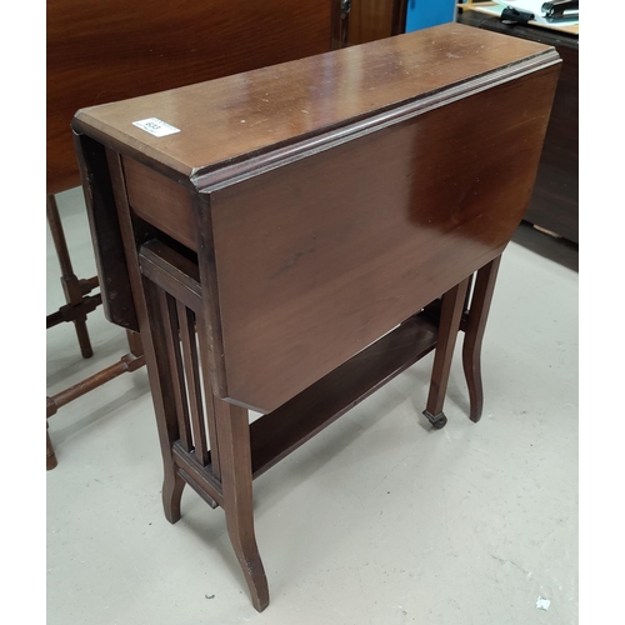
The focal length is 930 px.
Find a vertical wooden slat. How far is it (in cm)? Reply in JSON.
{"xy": [193, 381], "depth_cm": 131.2}
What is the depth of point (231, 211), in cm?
105.6
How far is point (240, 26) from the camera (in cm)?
151.6
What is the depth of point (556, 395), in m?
1.824
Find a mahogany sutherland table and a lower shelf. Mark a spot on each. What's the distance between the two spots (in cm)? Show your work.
Mahogany sutherland table: pixel (308, 239), depth ≈ 114.6 cm
Lower shelf: pixel (321, 403), depth ≈ 149.7 cm
Gap across the image ≈ 23.8 cm
Depth gap = 149.7 − 114.6 = 35.1 cm
Straight-line distance = √(gap across the image² + depth gap²) = √(23.8² + 35.1²) = 42.4 cm
